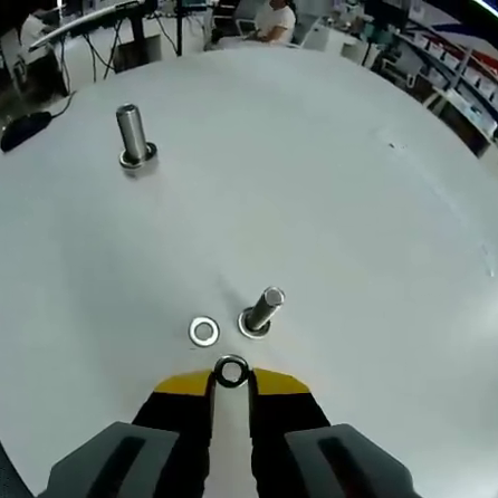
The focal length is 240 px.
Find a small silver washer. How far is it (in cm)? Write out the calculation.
Location: (203, 321)
Opposite edges: (189, 331), (219, 331)
Span in the image = 219 - 189 = 30 px
Physical span ≈ 1.9 cm
Distance = focal length · physical span / span in the image = 240 · 1.9 / 30 = 15.2 cm
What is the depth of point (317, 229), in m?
0.181
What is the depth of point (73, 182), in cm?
19.7
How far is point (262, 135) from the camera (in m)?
0.232
